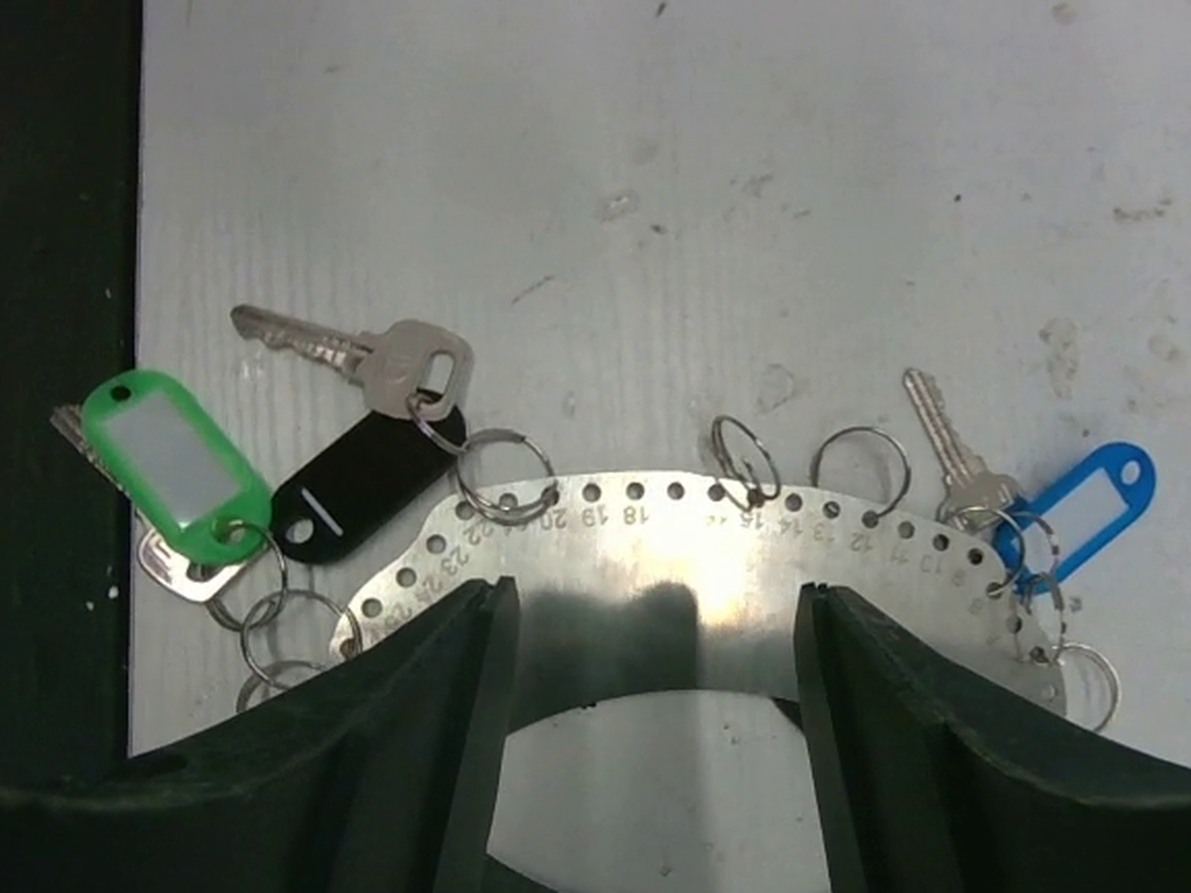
> From the camera's view, the space between the green tag at [183, 471] and the blue tag at [1096, 498] lies on which side of the blue tag at [1096, 498], right or left?
Left.
> If you cut the photo vertically between the green tag at [183, 471] and the blue tag at [1096, 498], would the blue tag at [1096, 498] be on the left-hand piece?
No.
> Hauling the small metal key at [980, 492] over to the black tag at [365, 477], which side of the small metal key at [980, 492] is the trailing side, left or right?
Right.
